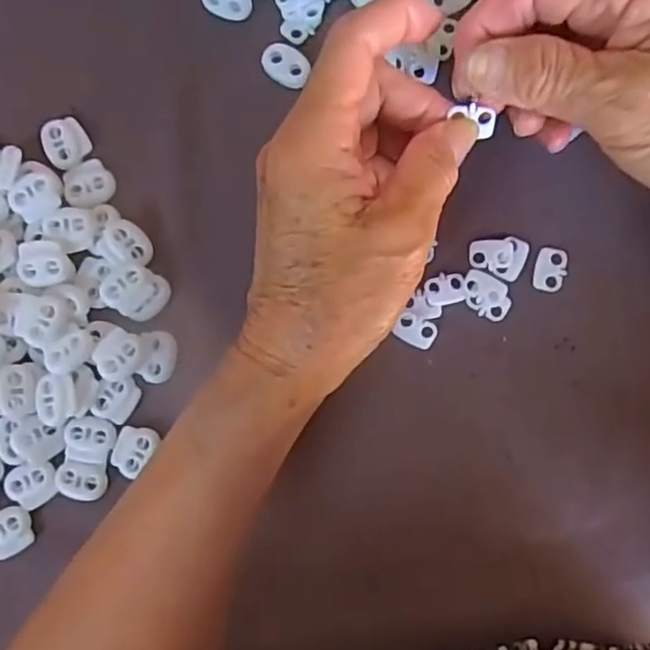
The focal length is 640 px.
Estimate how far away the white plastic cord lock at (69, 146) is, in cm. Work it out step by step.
Endpoints: (51, 120), (77, 164)
Actual span ≈ 2.3 cm
Apparent span = √((77 − 51)² + (164 − 120)²) = 51 px
Depth = focal length × actual span / apparent span = 640 × 2.3 / 51 = 28.9 cm
